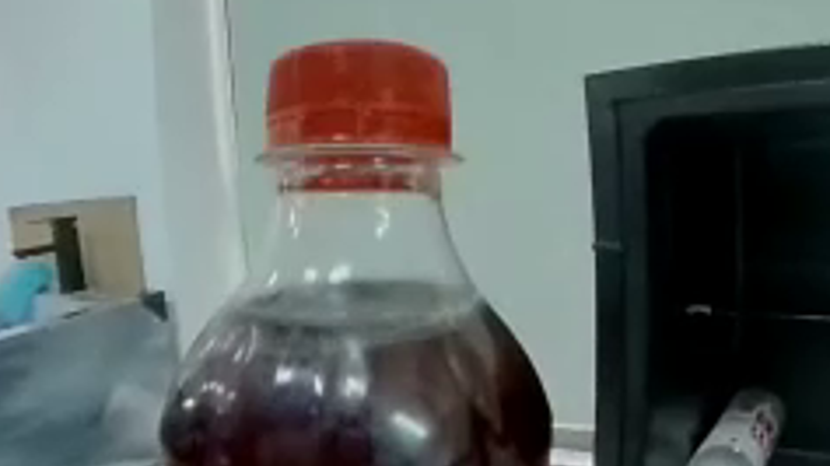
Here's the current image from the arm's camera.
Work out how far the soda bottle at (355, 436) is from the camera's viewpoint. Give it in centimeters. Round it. 7 cm
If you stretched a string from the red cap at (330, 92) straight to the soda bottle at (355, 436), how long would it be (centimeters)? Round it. 5 cm
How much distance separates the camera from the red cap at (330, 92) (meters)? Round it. 0.08 m
